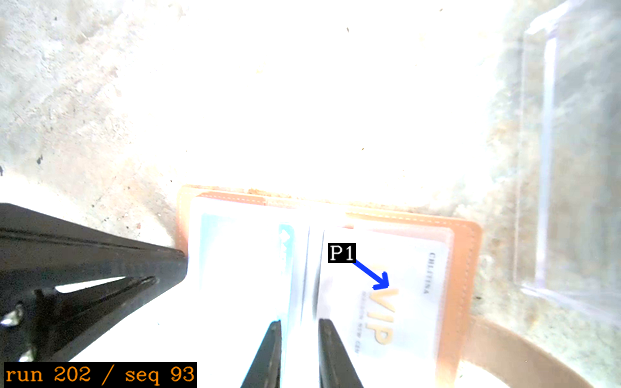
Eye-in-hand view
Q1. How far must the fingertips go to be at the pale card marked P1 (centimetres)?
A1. 4.9 centimetres

